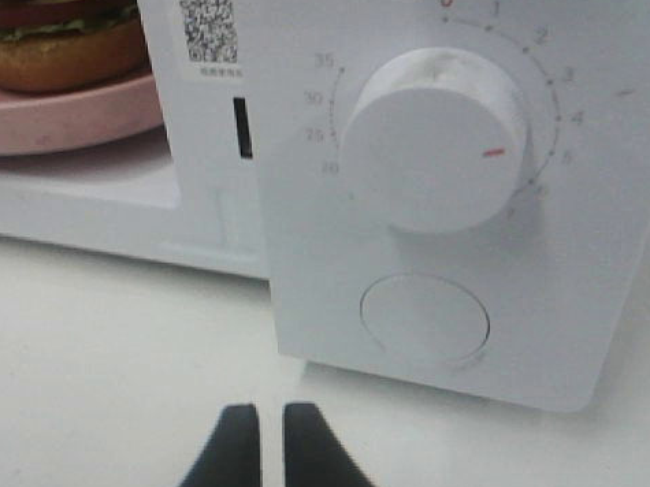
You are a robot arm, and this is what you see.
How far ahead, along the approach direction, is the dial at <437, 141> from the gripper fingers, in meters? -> Around 0.033 meters to go.
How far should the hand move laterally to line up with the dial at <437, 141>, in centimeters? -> 3.5 centimeters right or so.
